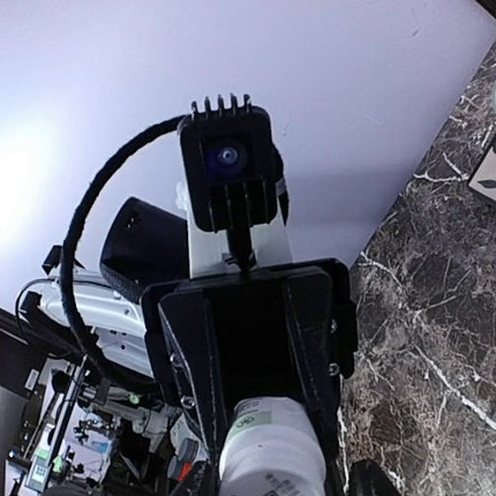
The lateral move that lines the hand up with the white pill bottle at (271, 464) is 3 millimetres to the left.
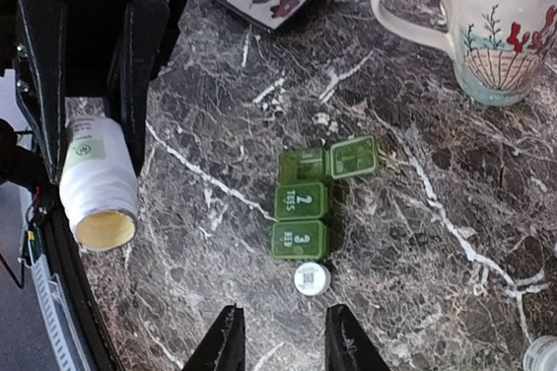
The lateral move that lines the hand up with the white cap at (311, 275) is 19 millimetres to the right.
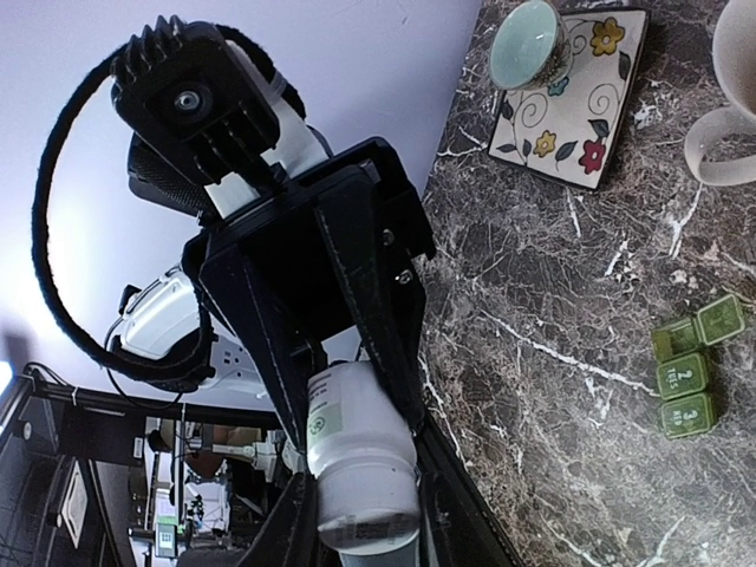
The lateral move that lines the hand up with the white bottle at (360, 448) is 2 millimetres to the left.
